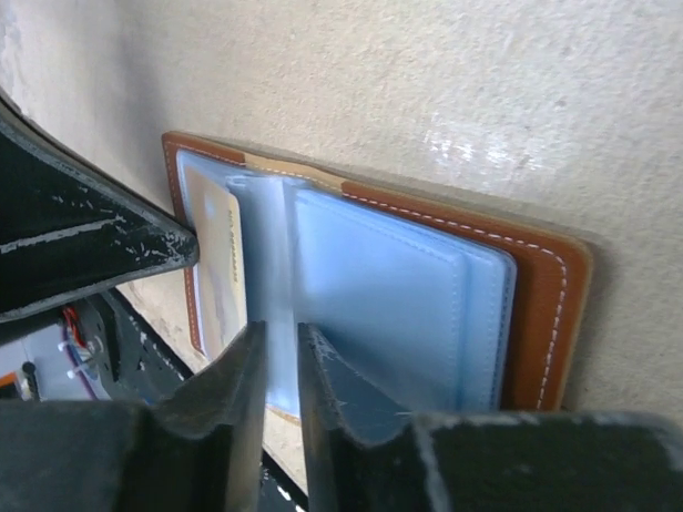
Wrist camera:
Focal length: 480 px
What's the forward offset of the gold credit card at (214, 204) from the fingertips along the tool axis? About 44 millimeters, forward only.
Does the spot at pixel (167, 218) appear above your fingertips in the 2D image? Yes.
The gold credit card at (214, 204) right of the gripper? no
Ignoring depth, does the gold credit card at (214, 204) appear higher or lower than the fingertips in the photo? In the photo, the gold credit card at (214, 204) appears higher than the fingertips.
